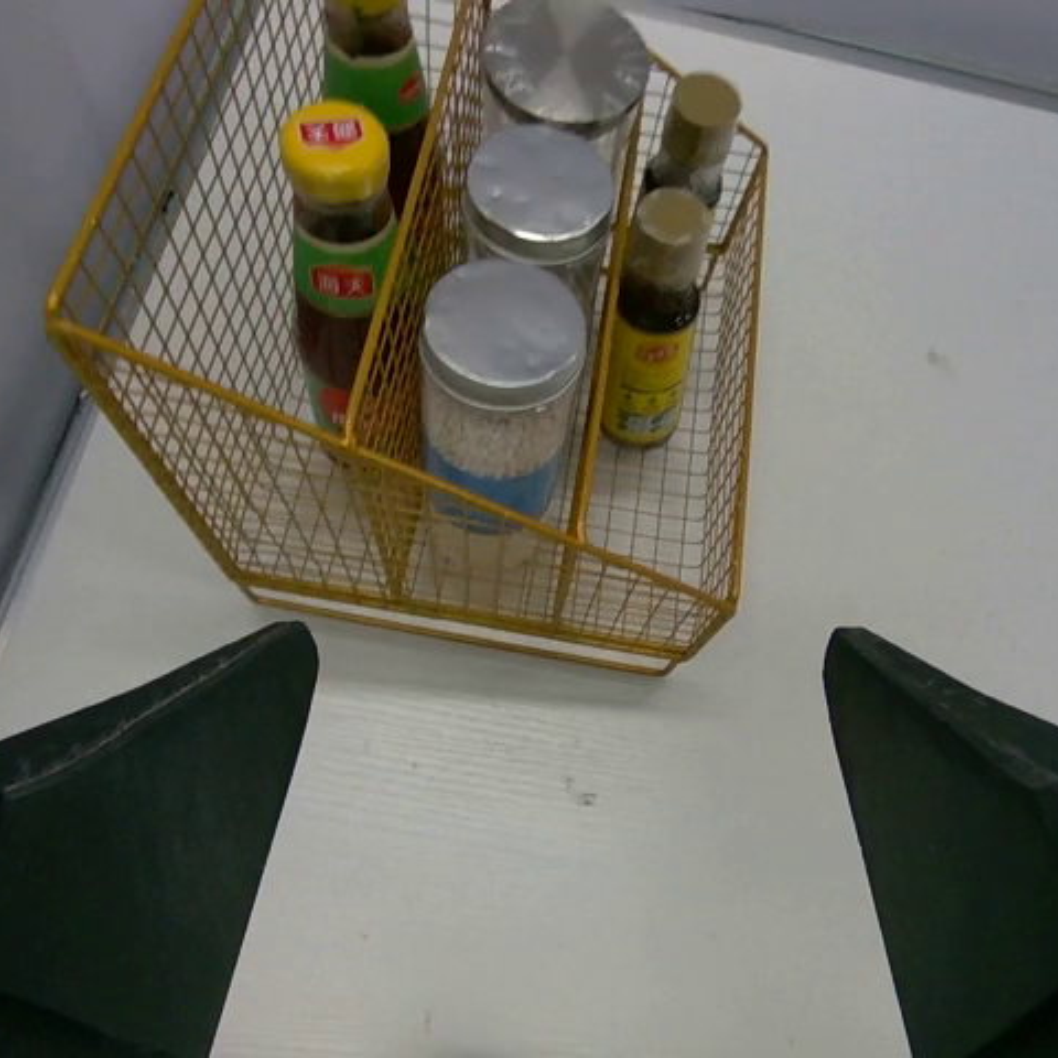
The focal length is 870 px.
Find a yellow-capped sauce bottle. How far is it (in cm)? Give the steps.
Location: (657, 307)
Endpoints: (617, 311), (696, 323)
Span in the image = sqrt((696 - 617)^2 + (323 - 311)^2) = 80 px
Real span: about 3.3 cm
Depth = focal length * real span / span in the image = 870 * 3.3 / 80 = 35.9 cm
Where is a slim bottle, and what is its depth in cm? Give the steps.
Location: (706, 109)
Endpoints: (664, 128), (730, 145)
Span in the image = sqrt((730 - 664)^2 + (145 - 128)^2) = 68 px
Real span: about 2.8 cm
Depth = focal length * real span / span in the image = 870 * 2.8 / 68 = 35.8 cm
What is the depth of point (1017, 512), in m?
0.51
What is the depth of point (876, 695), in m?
0.12
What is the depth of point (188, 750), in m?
0.10
